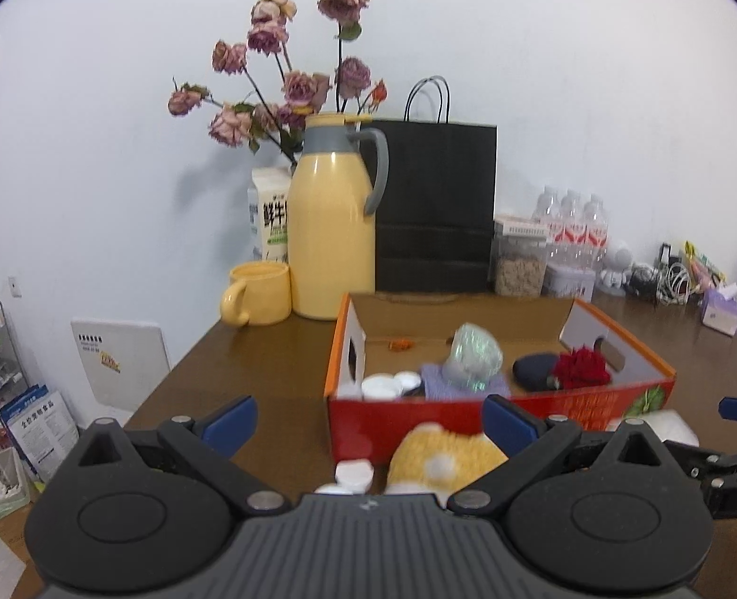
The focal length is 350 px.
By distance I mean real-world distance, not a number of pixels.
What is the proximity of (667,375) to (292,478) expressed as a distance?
357 mm

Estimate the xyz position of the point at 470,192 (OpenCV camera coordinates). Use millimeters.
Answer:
(184, -196, 605)

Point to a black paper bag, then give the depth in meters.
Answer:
(436, 208), 0.623 meters

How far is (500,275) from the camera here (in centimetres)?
64.5

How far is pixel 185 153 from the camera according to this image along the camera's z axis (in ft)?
2.318

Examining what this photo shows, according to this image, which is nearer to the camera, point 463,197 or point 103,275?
point 463,197

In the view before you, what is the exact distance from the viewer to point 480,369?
33.1 centimetres

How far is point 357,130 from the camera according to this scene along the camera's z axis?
0.470 meters

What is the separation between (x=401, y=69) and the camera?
630mm

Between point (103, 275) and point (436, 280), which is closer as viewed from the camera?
point (436, 280)

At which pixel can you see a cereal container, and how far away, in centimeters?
[519, 262], 62.7 centimeters

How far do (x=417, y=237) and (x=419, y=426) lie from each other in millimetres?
458

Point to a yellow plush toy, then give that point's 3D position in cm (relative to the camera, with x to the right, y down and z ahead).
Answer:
(443,460), at (4.5, 9.6, 19.2)

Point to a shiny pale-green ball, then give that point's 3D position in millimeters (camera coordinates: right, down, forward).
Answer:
(474, 357), at (104, 56, 332)

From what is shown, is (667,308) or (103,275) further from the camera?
(103,275)

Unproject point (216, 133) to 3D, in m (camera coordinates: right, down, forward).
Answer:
(-0.239, -0.263, 0.475)

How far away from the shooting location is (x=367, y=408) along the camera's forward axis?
0.232m

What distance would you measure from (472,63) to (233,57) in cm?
48.5

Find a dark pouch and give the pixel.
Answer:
(533,368)

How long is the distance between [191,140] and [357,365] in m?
0.689

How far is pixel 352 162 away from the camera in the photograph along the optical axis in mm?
489

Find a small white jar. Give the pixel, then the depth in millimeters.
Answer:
(354, 475), 237 millimeters

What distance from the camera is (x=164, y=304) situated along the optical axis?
0.837m
